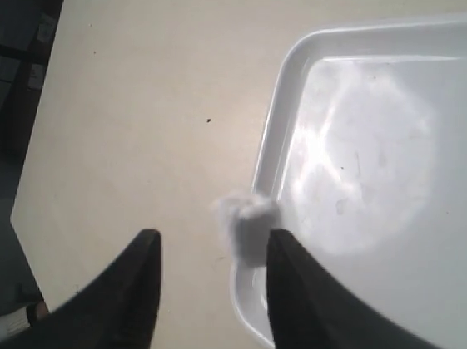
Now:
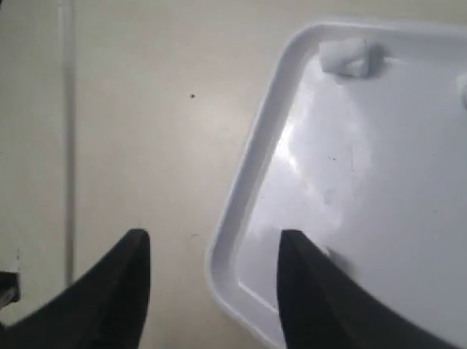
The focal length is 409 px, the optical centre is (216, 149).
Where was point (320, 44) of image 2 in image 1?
[318, 53]
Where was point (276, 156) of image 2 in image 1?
[287, 171]
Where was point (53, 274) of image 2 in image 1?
hidden
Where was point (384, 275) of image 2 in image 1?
[402, 287]
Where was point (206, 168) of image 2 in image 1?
[226, 189]
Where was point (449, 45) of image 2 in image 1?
[442, 36]
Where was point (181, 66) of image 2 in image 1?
[197, 93]
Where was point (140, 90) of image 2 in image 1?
[164, 120]
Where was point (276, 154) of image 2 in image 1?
[287, 168]
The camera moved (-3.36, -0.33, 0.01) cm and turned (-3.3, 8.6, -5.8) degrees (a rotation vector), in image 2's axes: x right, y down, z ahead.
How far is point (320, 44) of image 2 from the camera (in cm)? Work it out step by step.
In image 1: (318, 53)
Lens distortion: small
Corrected for the turn = (318, 53) rotated by (3.3, -8.6, 5.8) degrees = (266, 38)
Disparity in x = 266 - 320 = -54 px
Pixels from centre = 266 - 216 = 50 px
Depth = (focal length * move right - pixels from centre * move ahead) / disparity = (409 * (-3.36) - 50 * 0.01) / (-54) = (-1374.24 - 0.5) / (-54) = -1374.74 / (-54) = 25.5 cm
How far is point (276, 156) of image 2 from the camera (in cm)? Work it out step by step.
In image 1: (287, 171)
Lens distortion: small
Corrected for the turn = (287, 171) rotated by (3.3, -8.6, 5.8) degrees = (224, 151)
Disparity in x = 224 - 276 = -52 px
Pixels from centre = 224 - 216 = 8 px
Depth = (focal length * move right - pixels from centre * move ahead) / disparity = (409 * (-3.36) - 8 * 0.01) / (-52) = (-1374.24 - 0.08) / (-52) = -1374.32 / (-52) = 26.4 cm
